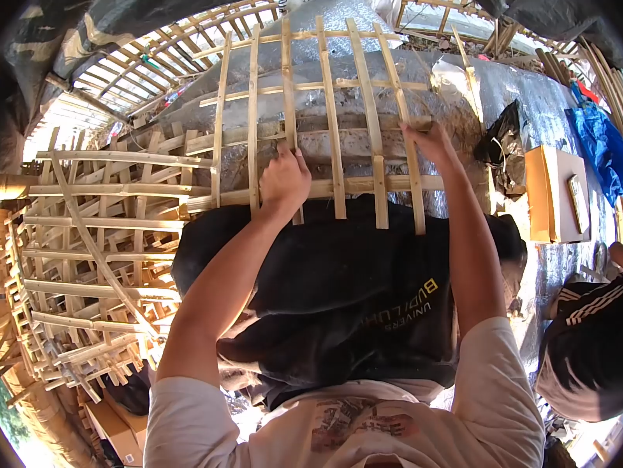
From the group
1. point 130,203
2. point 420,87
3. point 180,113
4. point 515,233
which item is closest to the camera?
point 515,233

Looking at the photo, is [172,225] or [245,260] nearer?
[245,260]

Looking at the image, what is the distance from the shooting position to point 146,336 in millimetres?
401

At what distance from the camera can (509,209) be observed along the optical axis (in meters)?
0.473

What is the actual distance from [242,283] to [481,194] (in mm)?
586

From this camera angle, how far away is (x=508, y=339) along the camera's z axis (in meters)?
0.199

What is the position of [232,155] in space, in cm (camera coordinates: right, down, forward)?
(-19.3, -19.4, 54.6)

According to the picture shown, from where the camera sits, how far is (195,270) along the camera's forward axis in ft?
1.161

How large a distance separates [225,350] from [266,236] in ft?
0.690

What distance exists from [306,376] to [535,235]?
70.4 cm

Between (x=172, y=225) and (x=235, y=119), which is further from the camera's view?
(x=235, y=119)

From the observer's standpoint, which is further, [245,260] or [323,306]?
[323,306]

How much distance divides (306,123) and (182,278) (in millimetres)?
365

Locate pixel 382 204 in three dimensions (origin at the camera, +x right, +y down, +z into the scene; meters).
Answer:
(0.129, -0.053, 0.420)

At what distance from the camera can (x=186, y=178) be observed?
484 mm

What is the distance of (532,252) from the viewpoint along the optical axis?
0.466m

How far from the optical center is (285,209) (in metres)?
0.382

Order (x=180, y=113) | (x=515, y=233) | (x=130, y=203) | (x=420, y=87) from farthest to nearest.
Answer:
(x=180, y=113), (x=130, y=203), (x=420, y=87), (x=515, y=233)

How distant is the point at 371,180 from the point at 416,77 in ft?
1.231

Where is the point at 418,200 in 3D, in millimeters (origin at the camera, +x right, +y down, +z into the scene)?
(201, -63, 415)

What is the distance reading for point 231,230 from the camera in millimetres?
381

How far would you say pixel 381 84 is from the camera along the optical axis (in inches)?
16.48

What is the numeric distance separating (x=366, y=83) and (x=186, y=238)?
45.9 centimetres
